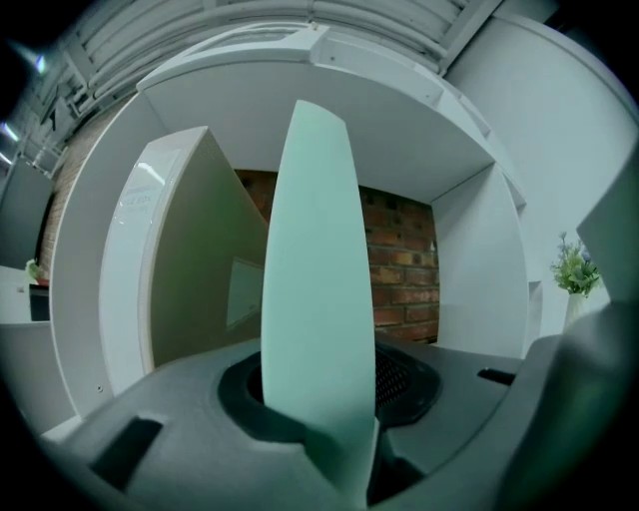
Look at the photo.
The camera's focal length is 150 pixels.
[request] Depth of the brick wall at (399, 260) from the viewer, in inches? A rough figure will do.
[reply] Estimated at 17 inches.
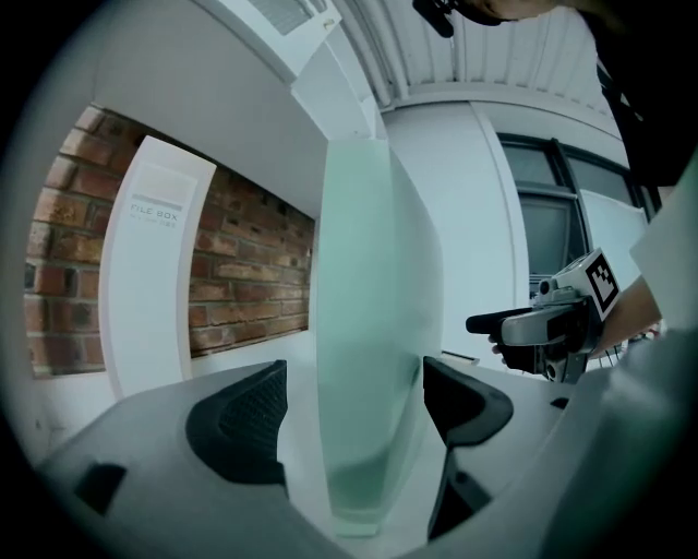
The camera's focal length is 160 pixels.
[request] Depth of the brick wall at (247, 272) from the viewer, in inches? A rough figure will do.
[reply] Estimated at 17 inches.
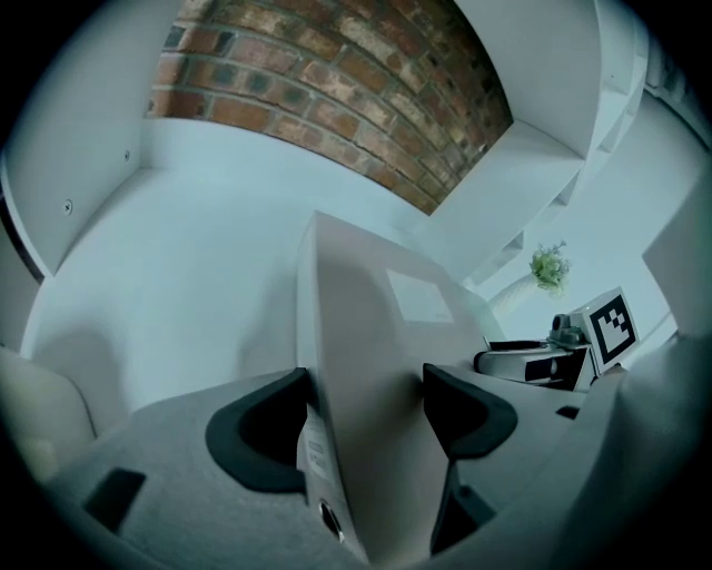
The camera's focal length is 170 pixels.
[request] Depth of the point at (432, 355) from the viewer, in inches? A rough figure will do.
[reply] Estimated at 5 inches.
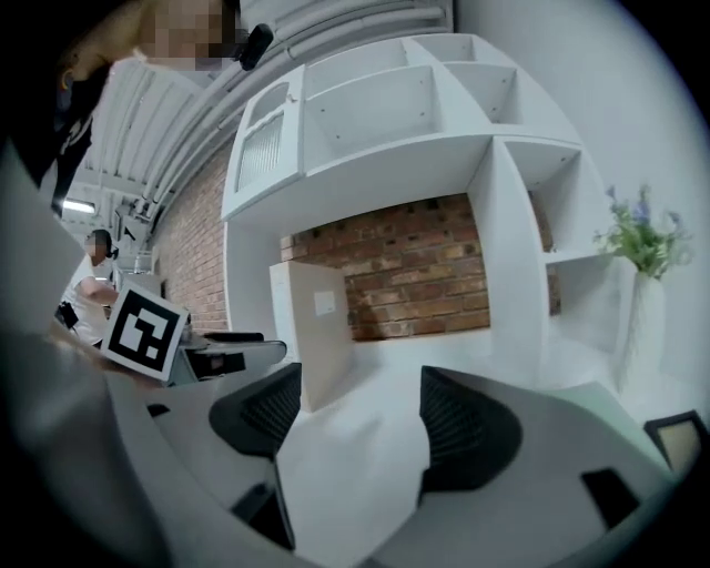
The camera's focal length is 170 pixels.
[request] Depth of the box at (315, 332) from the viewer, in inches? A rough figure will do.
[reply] Estimated at 14 inches.
